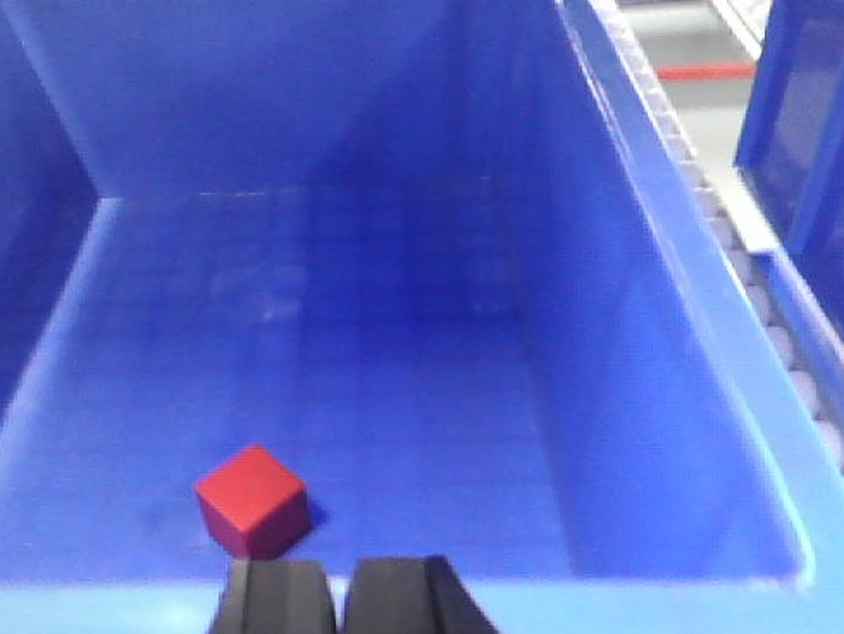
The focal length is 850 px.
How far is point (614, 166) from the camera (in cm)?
31.0
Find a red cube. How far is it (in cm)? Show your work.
Pixel: (254, 503)
Opposite edges: (212, 537), (297, 477)
Size in the image = √((297 − 212)² + (537 − 477)²) = 104 px
Physical size ≈ 4.8 cm
Depth = focal length × physical size / size in the image = 850 × 4.8 / 104 = 39.2 cm
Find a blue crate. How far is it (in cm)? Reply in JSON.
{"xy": [107, 245], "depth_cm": 58.5}
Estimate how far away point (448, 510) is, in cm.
39.8
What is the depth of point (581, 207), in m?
0.359
